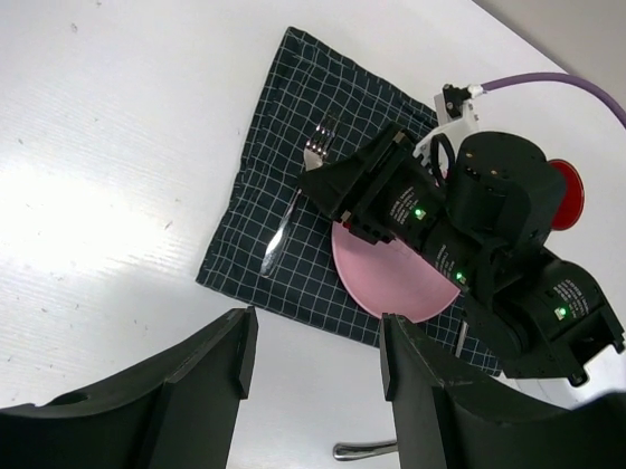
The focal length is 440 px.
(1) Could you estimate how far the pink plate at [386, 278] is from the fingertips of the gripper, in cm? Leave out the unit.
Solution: 37.3
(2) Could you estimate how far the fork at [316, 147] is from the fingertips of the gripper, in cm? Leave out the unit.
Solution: 37.0
